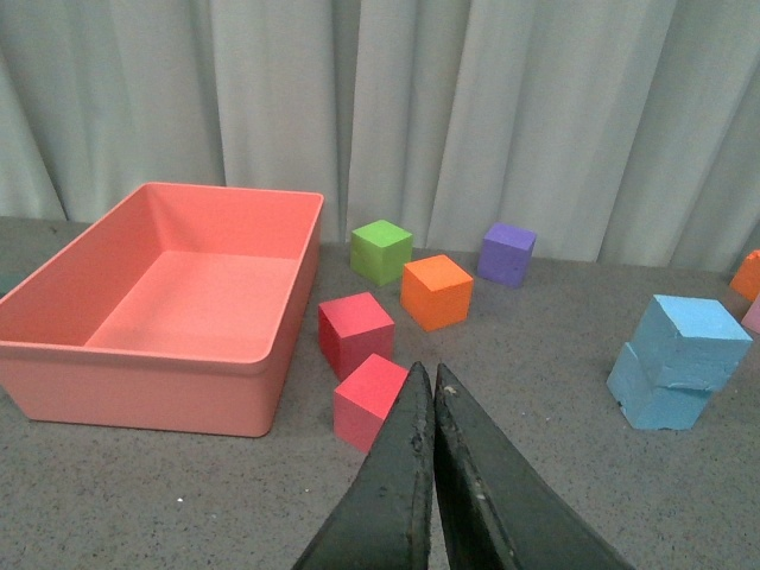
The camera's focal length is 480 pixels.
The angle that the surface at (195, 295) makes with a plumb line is 89°.
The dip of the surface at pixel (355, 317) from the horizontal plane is 1°.
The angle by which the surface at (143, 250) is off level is 87°.
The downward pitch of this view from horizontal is 33°.
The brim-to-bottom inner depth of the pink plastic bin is 0.101 m.
